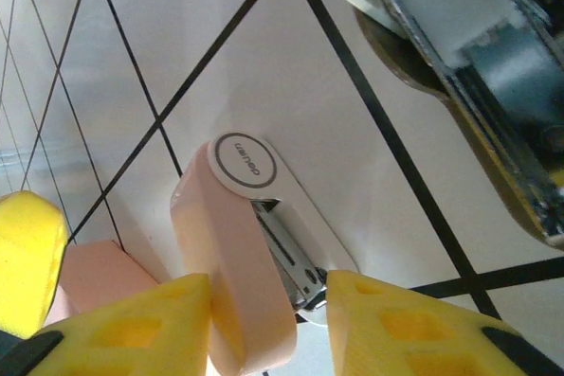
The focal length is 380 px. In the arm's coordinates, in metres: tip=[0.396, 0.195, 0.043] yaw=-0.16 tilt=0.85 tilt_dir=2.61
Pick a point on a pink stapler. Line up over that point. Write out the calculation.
Pink stapler: at (241, 282)
Where the gripper would land: (268, 291)
Error right in the picture ≈ -0.003 m
Error up in the picture ≈ 0.004 m
Picture right, in the arm's axes = (cos(yaw), sin(yaw)) = (cos(-0.16), sin(-0.16)) = (0.987, -0.159)
Picture up, in the arm's axes = (-sin(yaw), cos(yaw)) = (0.159, 0.987)
Move = error right × picture right + error up × picture up = -0.003 × (0.987, -0.159) + 0.004 × (0.159, 0.987) = (-0.002, 0.004) m
Goal = tip + move = (0.396, 0.195) + (-0.002, 0.004) = (0.394, 0.199) m
Length of the move = √((-0.002)² + 0.004²) = 0.004 m
Lined up before moving (within 0.02 m)? 0.004 < 0.02, so yes
